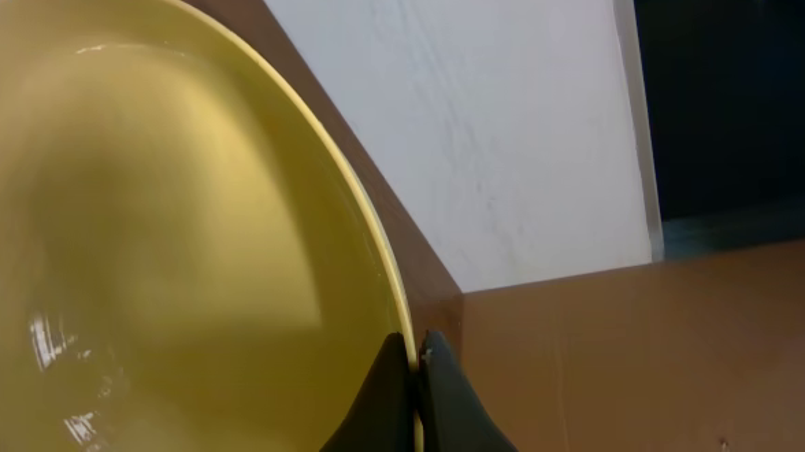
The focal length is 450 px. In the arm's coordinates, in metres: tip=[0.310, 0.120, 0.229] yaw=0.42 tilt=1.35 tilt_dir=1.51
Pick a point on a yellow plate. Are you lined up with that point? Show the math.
Yellow plate: at (185, 292)
Going straight down, the gripper lands at: (83, 408)
Gap right in the picture: about -0.008 m (as if seen from straight overhead; perspective puts the point's pixel right of the landing spot)
Gap up in the picture: about 0.027 m
Picture right, in the arm's axes = (cos(yaw), sin(yaw)) = (cos(0.42), sin(0.42)) = (0.913, 0.408)
Picture up, in the arm's axes = (-sin(yaw), cos(yaw)) = (-0.408, 0.913)
Move = gap right * picture right + gap up * picture up = -0.008 * (0.913, 0.408) + 0.027 * (-0.408, 0.913) = (-0.018, 0.021) m
Goal = tip + move = (0.310, 0.120) + (-0.018, 0.021) = (0.292, 0.141) m
Length of the move = sqrt((-0.018)^2 + 0.021^2) = 0.028 m
Lined up (within 0.02 m)? 0.028 >= 0.02, so no
